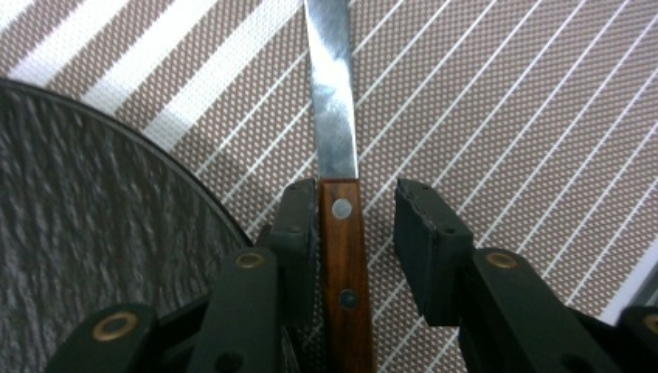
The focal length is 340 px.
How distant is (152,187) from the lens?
0.091 metres

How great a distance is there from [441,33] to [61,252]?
5.55 inches

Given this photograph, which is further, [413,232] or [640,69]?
[640,69]

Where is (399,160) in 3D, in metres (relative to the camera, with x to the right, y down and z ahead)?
(0.024, -0.009, 0.116)

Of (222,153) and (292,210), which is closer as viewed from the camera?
(292,210)

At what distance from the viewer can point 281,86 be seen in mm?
115

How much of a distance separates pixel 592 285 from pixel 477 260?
0.084 m

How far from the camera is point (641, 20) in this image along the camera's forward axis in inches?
4.98

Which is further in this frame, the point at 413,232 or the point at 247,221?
the point at 247,221

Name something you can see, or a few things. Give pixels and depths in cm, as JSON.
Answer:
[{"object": "black textured plate", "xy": [93, 195], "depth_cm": 9.3}, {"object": "striped placemat", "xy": [497, 109], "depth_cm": 12.0}, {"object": "brown wooden handle", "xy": [345, 257], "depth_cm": 8.6}]

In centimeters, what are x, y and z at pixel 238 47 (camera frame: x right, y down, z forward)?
(-3.1, -4.8, 11.6)

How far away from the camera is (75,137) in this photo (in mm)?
90

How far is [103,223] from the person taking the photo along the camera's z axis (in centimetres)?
9.5

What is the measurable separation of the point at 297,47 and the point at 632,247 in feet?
0.459

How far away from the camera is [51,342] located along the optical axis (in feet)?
0.317

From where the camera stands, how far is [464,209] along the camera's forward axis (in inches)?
4.59

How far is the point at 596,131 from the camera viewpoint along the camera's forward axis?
0.122 meters

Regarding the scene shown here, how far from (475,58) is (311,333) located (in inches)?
4.26
